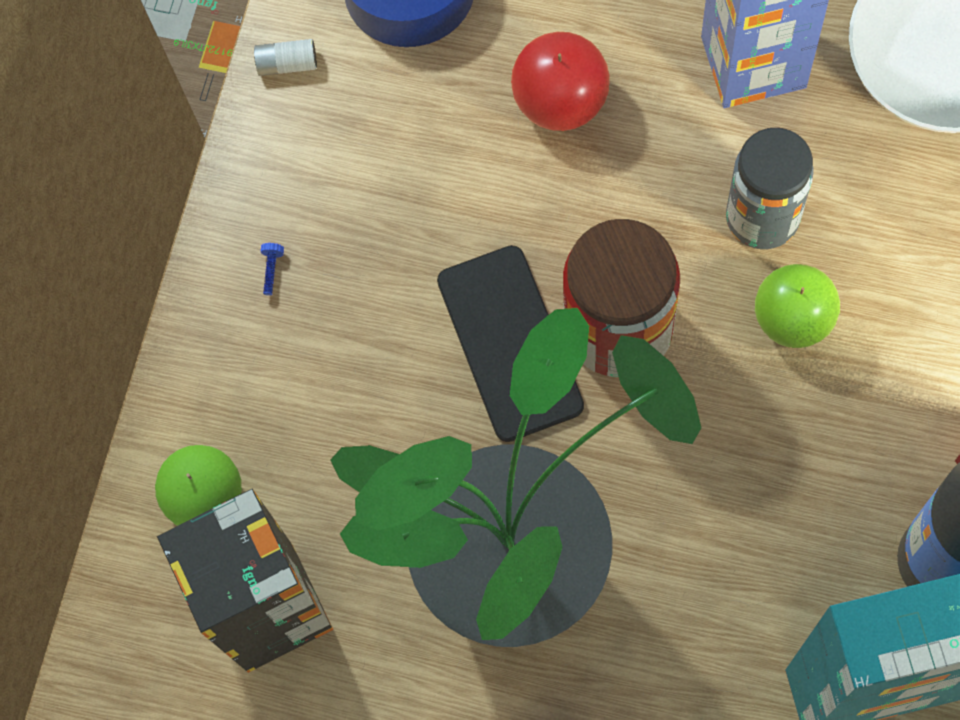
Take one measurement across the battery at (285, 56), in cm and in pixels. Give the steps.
Actual size ≈ 5.2 cm
Endpoints: (254, 60), (315, 54)
Size in the image = √((315 - 254)² + (60 - 54)²) = 61 px
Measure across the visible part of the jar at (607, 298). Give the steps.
Actual size ≈ 8.5 cm
Endpoints: (563, 298), (677, 298)
Size in the image = 677 - 563 = 114 px
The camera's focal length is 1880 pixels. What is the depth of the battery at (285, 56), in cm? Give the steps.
Depth = focal length · actual size / size in the image = 1880 · 5.2 / 61 = 160.3 cm
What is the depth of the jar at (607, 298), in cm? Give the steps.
Depth = focal length · actual size / size in the image = 1880 · 8.5 / 114 = 140.2 cm
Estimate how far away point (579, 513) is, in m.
1.347
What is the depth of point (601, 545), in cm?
133.9
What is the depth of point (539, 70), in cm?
152.1
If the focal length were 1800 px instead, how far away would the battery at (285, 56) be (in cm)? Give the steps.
Depth = focal length · actual size / size in the image = 1800 · 5.2 / 61 = 153.4 cm
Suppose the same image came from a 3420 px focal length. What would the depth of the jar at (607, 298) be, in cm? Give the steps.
Depth = focal length · actual size / size in the image = 3420 · 8.5 / 114 = 255.0 cm
